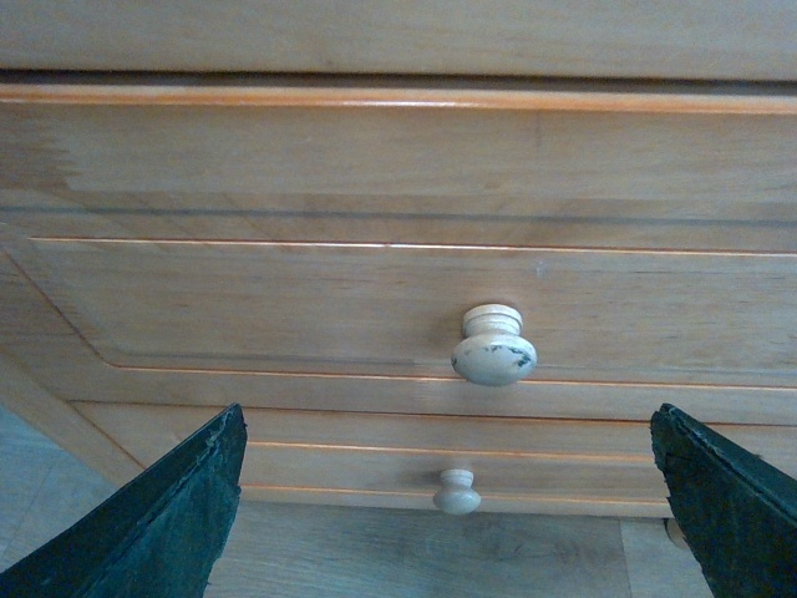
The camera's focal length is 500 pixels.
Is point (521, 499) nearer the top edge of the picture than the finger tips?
No.
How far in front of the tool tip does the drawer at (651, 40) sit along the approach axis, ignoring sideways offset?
About 0.026m.
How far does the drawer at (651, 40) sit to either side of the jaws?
0.038m right.
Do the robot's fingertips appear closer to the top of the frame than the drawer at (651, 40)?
No.
